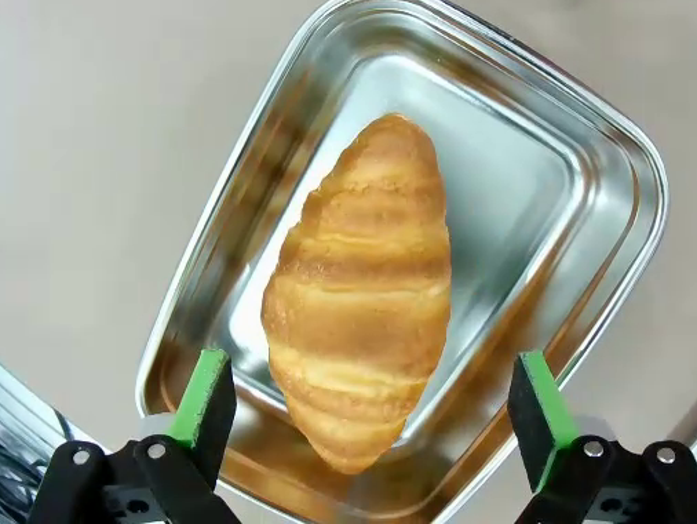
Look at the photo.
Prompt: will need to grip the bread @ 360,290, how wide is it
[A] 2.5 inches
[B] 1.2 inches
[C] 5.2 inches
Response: A

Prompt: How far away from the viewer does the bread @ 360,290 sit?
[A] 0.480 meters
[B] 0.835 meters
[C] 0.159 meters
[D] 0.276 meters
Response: C

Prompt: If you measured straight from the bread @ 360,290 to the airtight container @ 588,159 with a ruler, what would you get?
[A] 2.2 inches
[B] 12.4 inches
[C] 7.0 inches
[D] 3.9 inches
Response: D

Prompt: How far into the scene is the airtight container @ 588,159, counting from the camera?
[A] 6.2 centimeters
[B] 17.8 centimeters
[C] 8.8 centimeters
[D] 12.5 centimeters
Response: B

